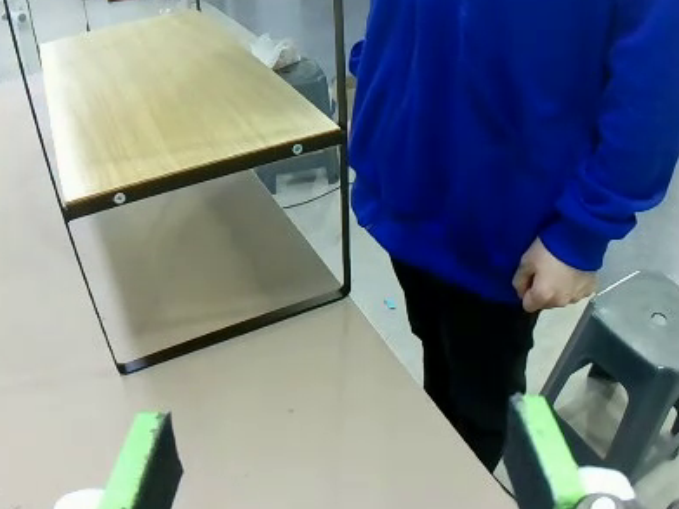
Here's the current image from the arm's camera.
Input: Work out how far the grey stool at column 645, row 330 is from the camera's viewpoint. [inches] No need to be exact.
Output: I'd say 43 inches.
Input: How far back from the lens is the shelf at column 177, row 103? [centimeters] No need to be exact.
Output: Estimated at 49 centimeters.
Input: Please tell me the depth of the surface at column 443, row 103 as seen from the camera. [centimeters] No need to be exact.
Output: Roughly 62 centimeters from the viewpoint.
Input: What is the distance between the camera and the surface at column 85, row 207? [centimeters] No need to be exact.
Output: Around 39 centimeters.
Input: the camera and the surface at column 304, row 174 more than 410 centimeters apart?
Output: No
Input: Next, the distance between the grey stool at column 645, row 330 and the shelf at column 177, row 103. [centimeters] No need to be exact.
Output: My estimate is 98 centimeters.
